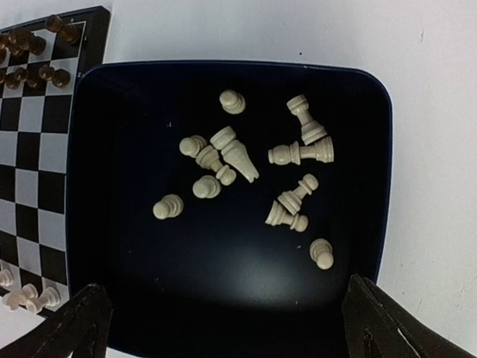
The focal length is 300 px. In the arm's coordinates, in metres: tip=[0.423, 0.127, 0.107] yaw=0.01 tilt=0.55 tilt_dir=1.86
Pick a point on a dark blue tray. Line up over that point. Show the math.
Dark blue tray: at (209, 282)
Where the gripper would land: (252, 235)
Gap right in the picture ≈ -0.031 m
Gap up in the picture ≈ -0.037 m
Picture right, in the arm's axes = (cos(yaw), sin(yaw)) = (cos(0.01), sin(0.01)) = (1.000, 0.010)
Picture up, in the arm's axes = (-sin(yaw), cos(yaw)) = (-0.010, 1.000)
Move = gap right × picture right + gap up × picture up = -0.031 × (1.000, 0.010) + (-0.037) × (-0.010, 1.000) = (-0.031, -0.037) m
Goal = tip + move = (0.423, 0.127) + (-0.031, -0.037) = (0.392, 0.090) m
Length of the move = √((-0.031)² + (-0.037)²) = 0.048 m
Lined up to begin with (within 0.02 m)? 0.048 ≥ 0.02, so no
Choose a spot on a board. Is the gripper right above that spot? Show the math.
Board: at (15, 129)
Where the gripper would land: (252, 235)
Gap right in the picture ≈ -0.210 m
Gap up in the picture ≈ 0.082 m
Picture right, in the arm's axes = (cos(yaw), sin(yaw)) = (cos(0.01), sin(0.01)) = (1.000, 0.010)
Picture up, in the arm's axes = (-sin(yaw), cos(yaw)) = (-0.010, 1.000)
Move = gap right × picture right + gap up × picture up = -0.210 × (1.000, 0.010) + 0.082 × (-0.010, 1.000) = (-0.211, 0.080) m
Goal = tip + move = (0.423, 0.127) + (-0.211, 0.080) = (0.212, 0.207) m
Length of the move = √((-0.211)² + 0.080²) = 0.226 m
Lined up (within 0.02 m)? 0.226 ≥ 0.02, so no
